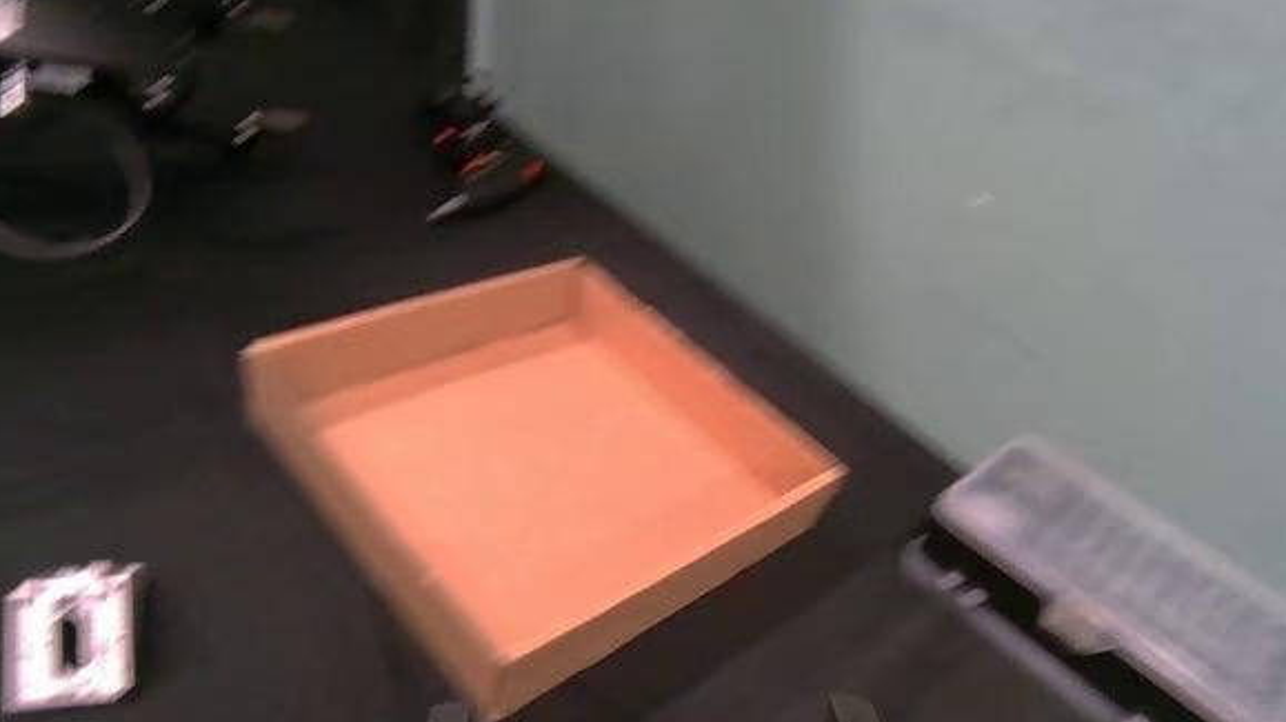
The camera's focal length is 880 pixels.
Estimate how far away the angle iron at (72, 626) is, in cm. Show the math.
Real size ≈ 4.7 cm
Endpoints: (72, 567), (72, 707)
Size in pixels = 707 - 567 = 140 px
Distance from the camera = focal length * real size / size in pixels = 880 * 4.7 / 140 = 29.5 cm
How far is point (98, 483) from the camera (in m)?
0.367
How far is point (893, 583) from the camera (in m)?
0.429
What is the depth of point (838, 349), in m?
0.892
